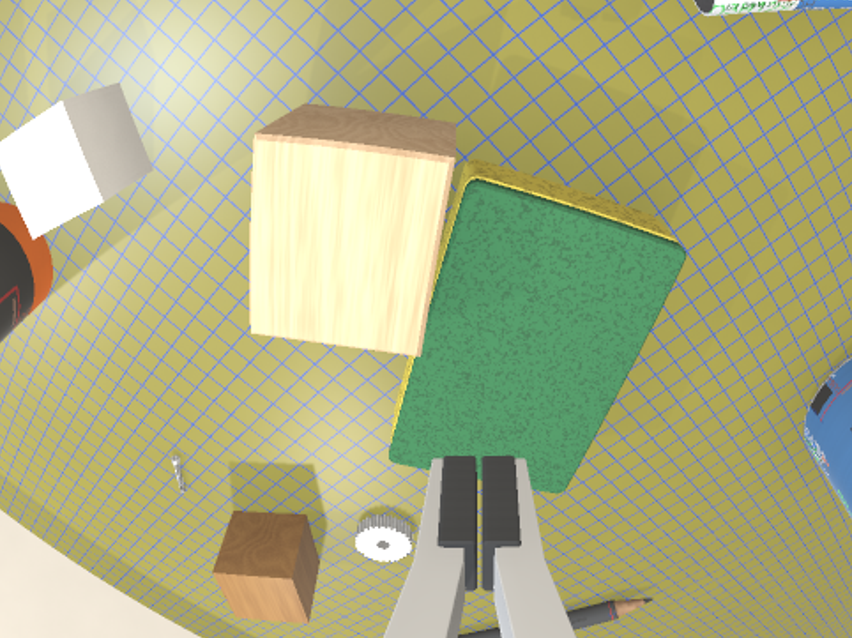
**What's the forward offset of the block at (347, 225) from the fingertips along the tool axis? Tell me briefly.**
1.6 inches.

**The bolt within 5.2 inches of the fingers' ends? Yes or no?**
No.

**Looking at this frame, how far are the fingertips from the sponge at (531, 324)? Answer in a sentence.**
The gap is 2.6 inches.

